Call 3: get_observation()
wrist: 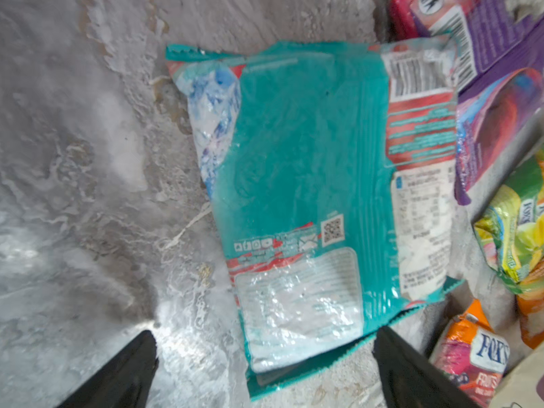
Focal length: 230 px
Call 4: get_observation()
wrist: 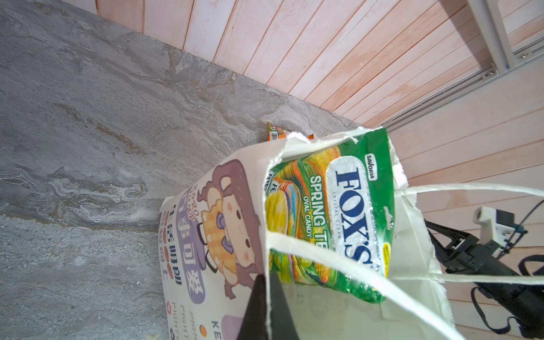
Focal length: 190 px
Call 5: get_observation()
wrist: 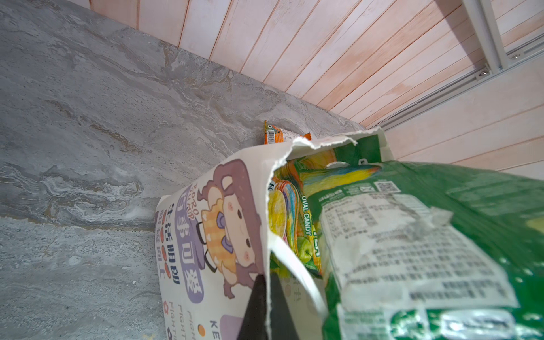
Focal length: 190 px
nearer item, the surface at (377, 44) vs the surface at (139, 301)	The surface at (139, 301)
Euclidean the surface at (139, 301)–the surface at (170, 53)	40 centimetres
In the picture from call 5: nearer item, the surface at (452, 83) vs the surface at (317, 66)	The surface at (317, 66)
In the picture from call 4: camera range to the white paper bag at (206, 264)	14 centimetres
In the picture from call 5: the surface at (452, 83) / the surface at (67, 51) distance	94 centimetres
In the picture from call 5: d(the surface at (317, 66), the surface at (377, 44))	14 centimetres
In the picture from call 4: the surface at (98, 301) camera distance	23 centimetres
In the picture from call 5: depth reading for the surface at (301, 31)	40 centimetres
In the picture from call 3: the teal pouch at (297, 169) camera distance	9 centimetres
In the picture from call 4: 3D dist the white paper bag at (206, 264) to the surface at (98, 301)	20 centimetres
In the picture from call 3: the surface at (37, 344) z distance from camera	8 centimetres
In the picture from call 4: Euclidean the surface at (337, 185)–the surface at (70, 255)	31 centimetres
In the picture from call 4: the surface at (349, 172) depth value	15 centimetres
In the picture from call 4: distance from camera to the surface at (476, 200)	56 centimetres
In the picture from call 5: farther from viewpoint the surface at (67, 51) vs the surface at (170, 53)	The surface at (170, 53)
